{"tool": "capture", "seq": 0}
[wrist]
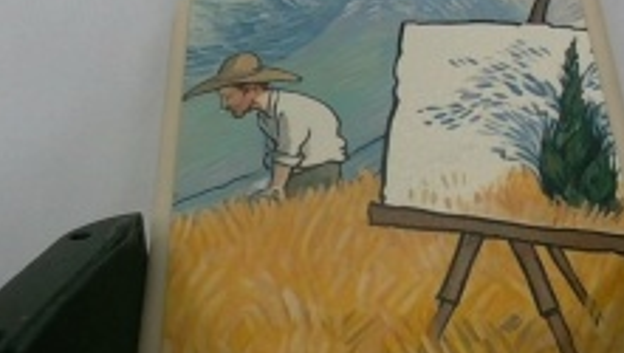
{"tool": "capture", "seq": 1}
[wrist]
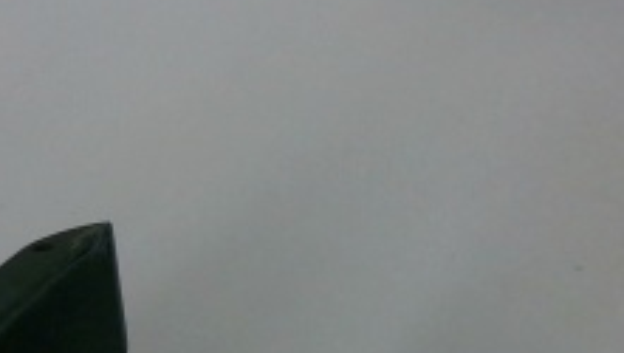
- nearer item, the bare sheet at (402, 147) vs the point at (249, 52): The bare sheet at (402, 147).
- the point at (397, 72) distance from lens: 272 mm.
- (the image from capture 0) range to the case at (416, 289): 82 mm.
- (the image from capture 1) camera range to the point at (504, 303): 195 mm.
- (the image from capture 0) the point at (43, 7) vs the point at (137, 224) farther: The point at (43, 7).
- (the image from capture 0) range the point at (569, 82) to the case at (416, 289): 41 mm.
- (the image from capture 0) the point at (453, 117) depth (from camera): 93 mm.
